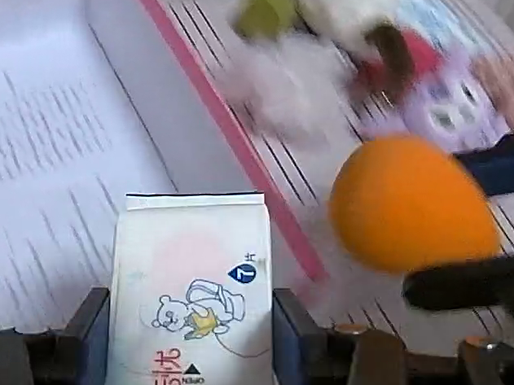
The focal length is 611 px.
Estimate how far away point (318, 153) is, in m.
0.389
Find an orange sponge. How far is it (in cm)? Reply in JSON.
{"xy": [412, 201], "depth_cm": 15.2}
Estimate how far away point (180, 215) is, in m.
0.154
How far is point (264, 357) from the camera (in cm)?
13.3
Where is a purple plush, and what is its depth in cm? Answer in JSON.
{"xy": [457, 107], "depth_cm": 37.4}
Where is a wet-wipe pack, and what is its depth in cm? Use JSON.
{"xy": [192, 311], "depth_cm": 14.0}
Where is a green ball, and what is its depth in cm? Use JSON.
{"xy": [261, 14], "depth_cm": 42.5}
